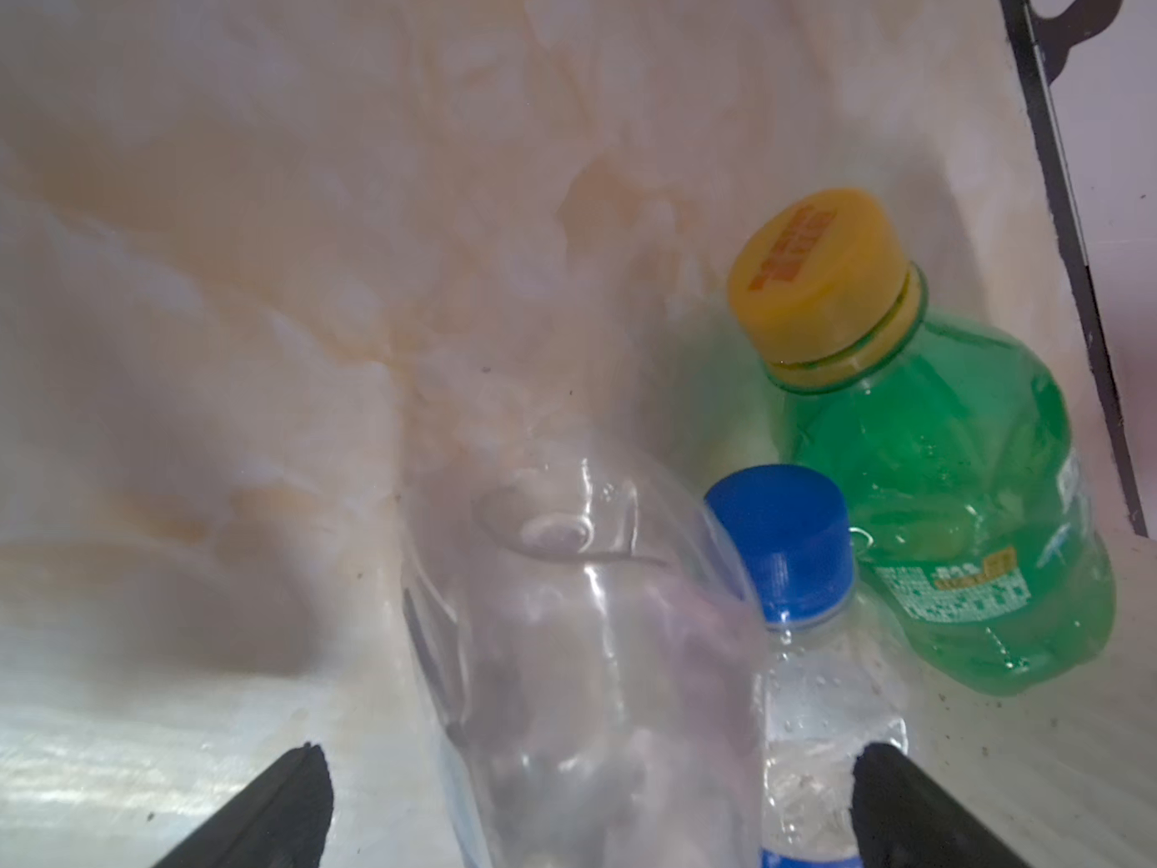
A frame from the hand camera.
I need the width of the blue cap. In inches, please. Probably around 1 in.
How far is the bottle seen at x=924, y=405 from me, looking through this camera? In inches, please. Around 4 in.
